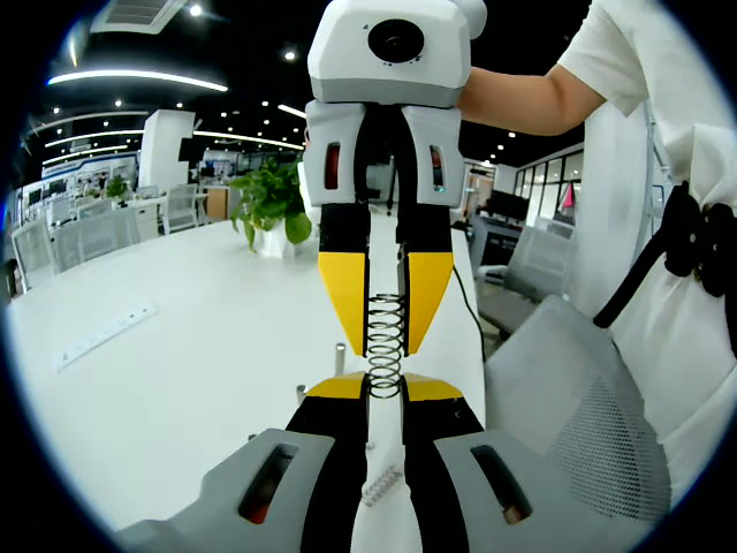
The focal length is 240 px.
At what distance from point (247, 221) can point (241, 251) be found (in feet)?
0.37

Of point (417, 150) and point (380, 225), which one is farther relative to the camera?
point (380, 225)

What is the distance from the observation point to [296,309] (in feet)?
1.45

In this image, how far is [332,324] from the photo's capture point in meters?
0.42

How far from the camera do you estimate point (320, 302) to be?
483 millimetres

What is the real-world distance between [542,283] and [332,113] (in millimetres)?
1709

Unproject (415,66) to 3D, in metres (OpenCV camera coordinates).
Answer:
(0.016, -0.088, 0.077)

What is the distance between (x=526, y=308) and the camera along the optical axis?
133.3cm

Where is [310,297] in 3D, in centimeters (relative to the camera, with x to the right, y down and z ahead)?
(-14.2, 5.7, 49.3)

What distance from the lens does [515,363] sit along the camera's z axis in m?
0.29

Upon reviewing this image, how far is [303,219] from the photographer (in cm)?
61.2

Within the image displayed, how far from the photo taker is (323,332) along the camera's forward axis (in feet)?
1.28

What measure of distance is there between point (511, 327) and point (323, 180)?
126.5cm

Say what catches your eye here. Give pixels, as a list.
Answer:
- spring (384, 339)

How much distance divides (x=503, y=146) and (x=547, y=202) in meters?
2.23

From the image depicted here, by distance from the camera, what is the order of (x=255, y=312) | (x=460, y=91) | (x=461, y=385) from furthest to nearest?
1. (x=255, y=312)
2. (x=461, y=385)
3. (x=460, y=91)

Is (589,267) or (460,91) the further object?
(589,267)

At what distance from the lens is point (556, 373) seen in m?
0.21
